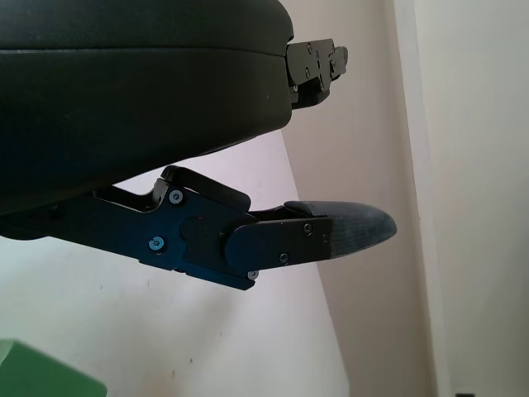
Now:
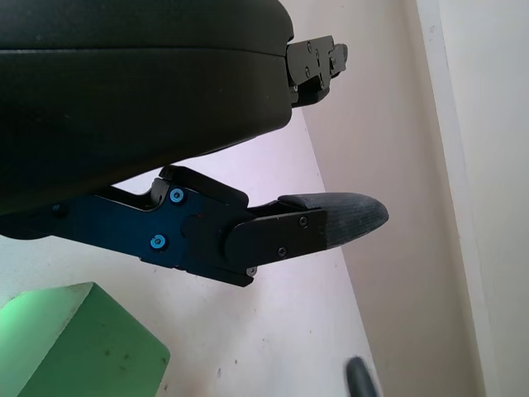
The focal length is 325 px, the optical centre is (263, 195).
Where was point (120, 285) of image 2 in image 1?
[62, 310]
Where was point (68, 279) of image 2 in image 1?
out of view
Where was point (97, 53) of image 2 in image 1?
on the gripper
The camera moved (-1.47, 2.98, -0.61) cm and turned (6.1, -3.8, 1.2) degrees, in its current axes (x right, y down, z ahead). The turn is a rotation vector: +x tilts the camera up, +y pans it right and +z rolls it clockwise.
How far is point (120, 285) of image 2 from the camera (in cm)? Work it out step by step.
Match in image 1: (62, 310)
Lens distortion: small
With the camera's turn undone = (62, 310) rotated by (-6.1, 3.8, -1.2) degrees = (85, 349)
Parallax in y = 349 - 285 = 64 px
Pixels from centre = 349 - 195 = 154 px
Depth = (focal length · move down - pixels from centre · move ahead) / parallax = (325 · 2.98 - 154 · (-0.61)) / 64 = (968.5 - (-93.94)) / 64 = 1062.44 / 64 = 16.6 cm
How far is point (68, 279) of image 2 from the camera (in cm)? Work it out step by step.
Match in image 1: out of view, so can't triangulate
Estimated depth ≈ 14.2 cm
